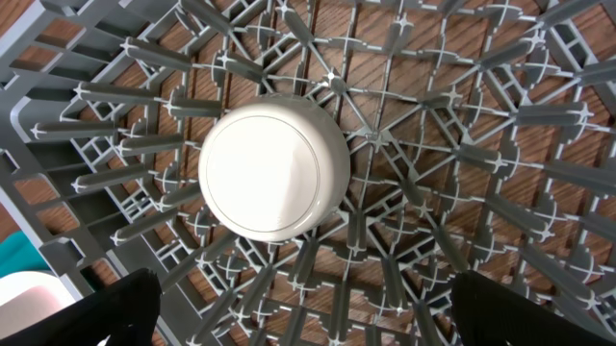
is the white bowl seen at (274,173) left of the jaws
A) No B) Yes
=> B
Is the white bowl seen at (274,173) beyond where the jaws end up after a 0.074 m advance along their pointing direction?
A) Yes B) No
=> A
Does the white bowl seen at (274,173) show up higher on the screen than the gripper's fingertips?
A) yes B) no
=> A
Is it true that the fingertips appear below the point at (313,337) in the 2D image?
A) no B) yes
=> A
